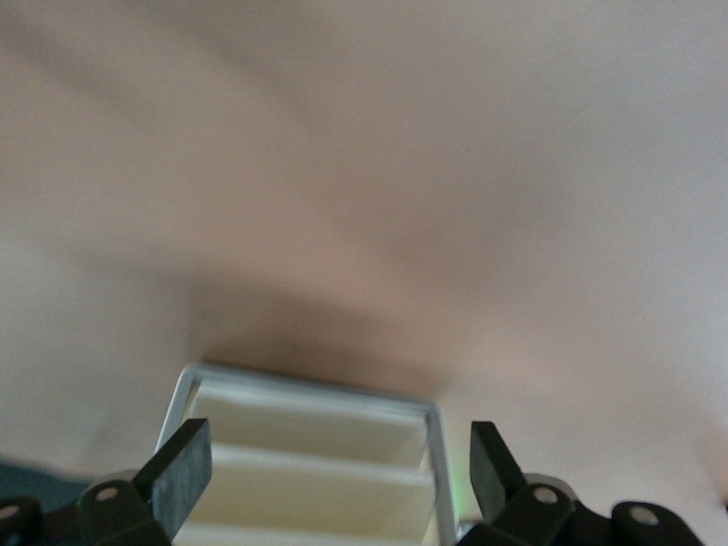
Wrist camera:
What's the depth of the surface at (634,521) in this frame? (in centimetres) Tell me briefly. From the viewpoint of this photo, the surface at (634,521) is 9.3 cm away.
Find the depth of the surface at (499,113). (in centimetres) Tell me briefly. The camera sees the surface at (499,113) at a depth of 26.7 cm.
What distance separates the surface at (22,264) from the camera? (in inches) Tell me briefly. From the viewpoint of this photo, the surface at (22,264) is 14.1 in away.
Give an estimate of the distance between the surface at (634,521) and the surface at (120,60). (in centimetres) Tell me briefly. The 3D distance between the surface at (634,521) and the surface at (120,60) comes to 30.5 cm.
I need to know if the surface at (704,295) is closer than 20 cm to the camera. no
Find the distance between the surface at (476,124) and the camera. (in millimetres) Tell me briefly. Along the camera's viewing axis, the surface at (476,124) is 272 mm out.
